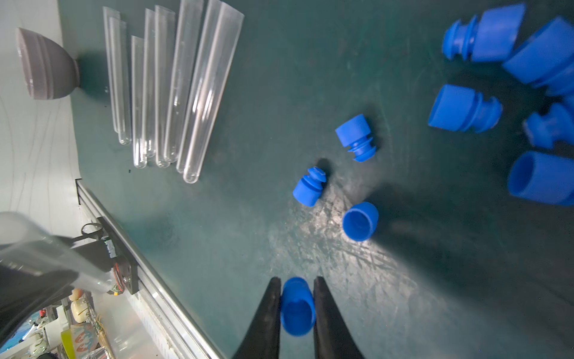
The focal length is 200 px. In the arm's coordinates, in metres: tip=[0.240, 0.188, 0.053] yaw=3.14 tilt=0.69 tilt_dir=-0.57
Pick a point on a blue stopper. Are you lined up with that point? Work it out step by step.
Blue stopper: pixel (297, 307)
Spot straight below the gripper: (334, 250)
Error right in the image ≈ 0.009 m (as if seen from straight overhead; perspective puts the point's pixel left of the landing spot)
Error up in the image ≈ 0.001 m
Image right, in the arm's axes = (cos(yaw), sin(yaw)) = (cos(3.14), sin(3.14)) = (-1.000, 0.002)
Image up, in the arm's axes = (-sin(yaw), cos(yaw)) = (-0.002, -1.000)
Move = error right × image right + error up × image up = 0.009 × (-1.000, 0.002) + 0.001 × (-0.002, -1.000) = (-0.009, -0.001) m
Goal = tip + move = (0.240, 0.188) + (-0.009, -0.001) = (0.231, 0.187) m
Distance to move = √((-0.009)² + (-0.001)²) = 0.009 m
Lined up (within 0.02 m)? 0.009 < 0.02, so yes
